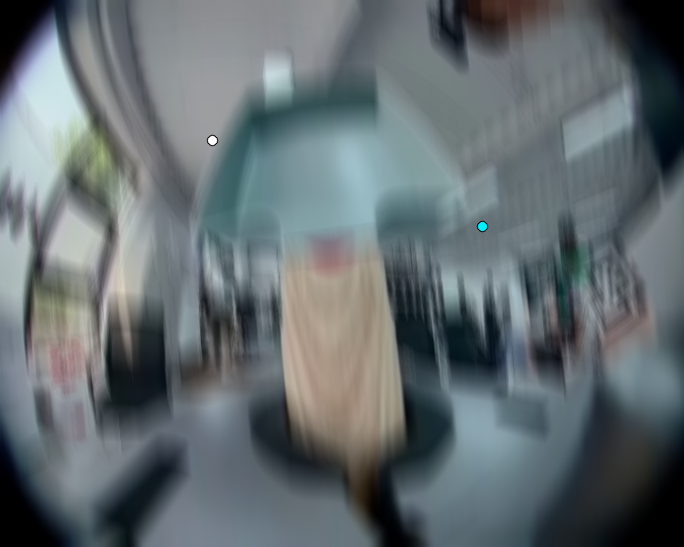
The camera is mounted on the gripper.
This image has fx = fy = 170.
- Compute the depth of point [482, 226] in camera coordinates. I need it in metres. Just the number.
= 3.05
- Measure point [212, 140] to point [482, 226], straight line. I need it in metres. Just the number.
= 5.03
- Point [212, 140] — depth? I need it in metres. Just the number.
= 1.38
